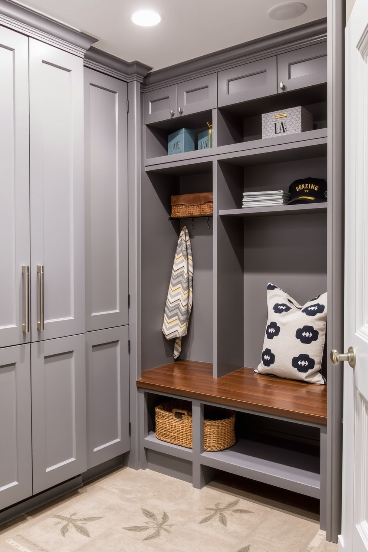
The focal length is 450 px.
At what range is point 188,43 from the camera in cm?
256

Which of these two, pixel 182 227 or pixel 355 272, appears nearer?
pixel 355 272

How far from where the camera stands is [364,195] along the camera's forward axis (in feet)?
4.31

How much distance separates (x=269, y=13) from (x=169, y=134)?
1.13 meters

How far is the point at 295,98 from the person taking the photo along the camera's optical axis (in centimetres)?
263

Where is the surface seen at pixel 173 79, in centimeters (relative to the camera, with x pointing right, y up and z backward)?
(-7, 126, -290)

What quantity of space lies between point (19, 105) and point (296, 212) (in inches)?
62.3

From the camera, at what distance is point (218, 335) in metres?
2.79

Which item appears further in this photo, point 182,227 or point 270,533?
point 182,227

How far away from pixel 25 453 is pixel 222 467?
1.07 metres

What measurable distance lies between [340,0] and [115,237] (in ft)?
5.62

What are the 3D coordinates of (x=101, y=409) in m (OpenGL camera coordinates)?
(-0.51, -0.82, -2.77)

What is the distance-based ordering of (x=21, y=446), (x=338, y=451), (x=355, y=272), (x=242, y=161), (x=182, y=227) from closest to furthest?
(x=355, y=272)
(x=338, y=451)
(x=21, y=446)
(x=242, y=161)
(x=182, y=227)

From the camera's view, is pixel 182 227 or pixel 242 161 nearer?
pixel 242 161

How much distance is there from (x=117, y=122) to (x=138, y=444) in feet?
6.76

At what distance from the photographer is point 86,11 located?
7.29 ft

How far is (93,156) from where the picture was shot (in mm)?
2691

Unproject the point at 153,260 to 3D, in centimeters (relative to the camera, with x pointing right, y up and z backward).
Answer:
(-21, 10, -306)

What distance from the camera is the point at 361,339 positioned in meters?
1.32

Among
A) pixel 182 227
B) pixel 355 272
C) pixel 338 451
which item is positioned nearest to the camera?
pixel 355 272

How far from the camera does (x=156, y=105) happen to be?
2.99 m

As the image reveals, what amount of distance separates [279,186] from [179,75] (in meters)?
0.95

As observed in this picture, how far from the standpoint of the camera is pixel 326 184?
2.59 m
